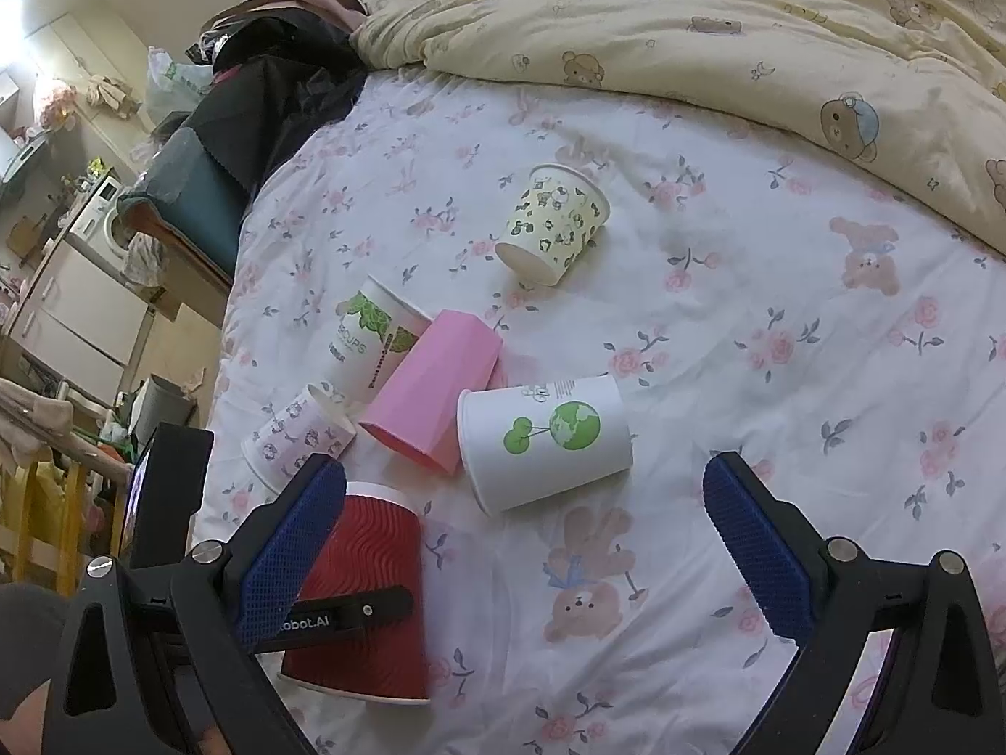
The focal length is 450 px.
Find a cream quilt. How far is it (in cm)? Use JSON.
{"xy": [814, 6], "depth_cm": 30.6}
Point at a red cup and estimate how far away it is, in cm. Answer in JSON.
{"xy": [370, 551], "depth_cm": 21.2}
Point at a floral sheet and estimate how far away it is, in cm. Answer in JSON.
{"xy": [773, 305], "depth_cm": 24.7}
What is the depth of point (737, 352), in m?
0.25
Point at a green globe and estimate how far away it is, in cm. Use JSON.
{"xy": [576, 426], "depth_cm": 21.0}
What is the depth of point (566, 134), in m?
0.42
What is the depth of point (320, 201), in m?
0.54
